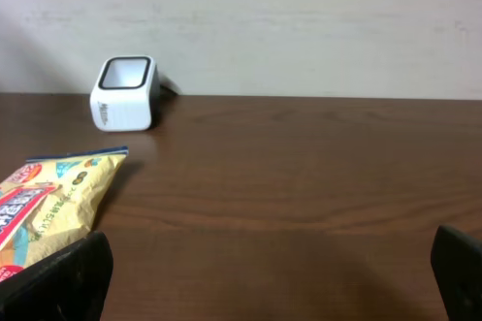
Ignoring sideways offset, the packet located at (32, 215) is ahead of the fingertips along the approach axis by 16.8 cm.
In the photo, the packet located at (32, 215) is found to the left of the gripper.
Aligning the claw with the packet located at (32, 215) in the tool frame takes 22.3 cm to the left and 11.3 cm down.
